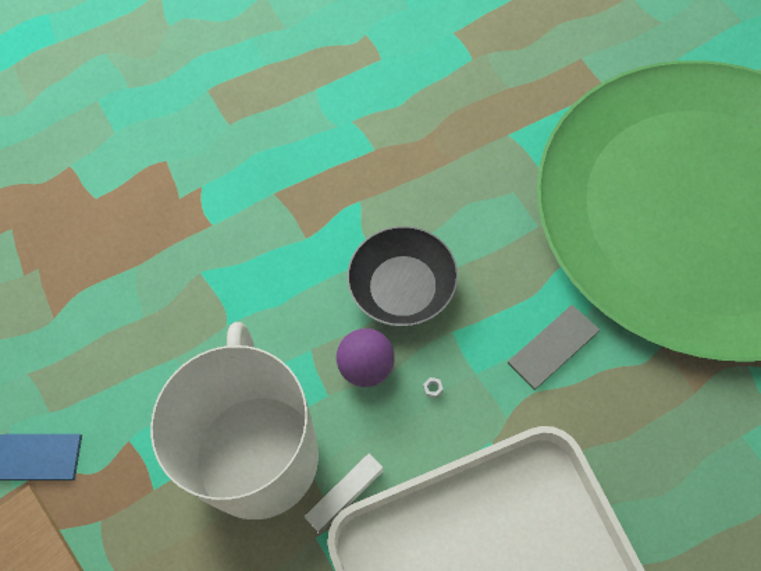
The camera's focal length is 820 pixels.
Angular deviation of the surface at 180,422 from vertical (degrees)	3
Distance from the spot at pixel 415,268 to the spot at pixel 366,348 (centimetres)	10
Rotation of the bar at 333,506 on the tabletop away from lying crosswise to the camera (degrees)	44
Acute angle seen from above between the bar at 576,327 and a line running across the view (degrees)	41
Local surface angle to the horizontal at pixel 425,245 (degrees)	51
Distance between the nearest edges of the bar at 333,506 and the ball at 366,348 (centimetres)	5
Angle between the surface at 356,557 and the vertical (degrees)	90
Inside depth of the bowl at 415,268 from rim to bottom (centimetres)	2
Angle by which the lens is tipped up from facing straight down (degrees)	25
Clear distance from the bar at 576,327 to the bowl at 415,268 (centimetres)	6
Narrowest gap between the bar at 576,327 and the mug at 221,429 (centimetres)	15
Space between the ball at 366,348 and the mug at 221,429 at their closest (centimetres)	4
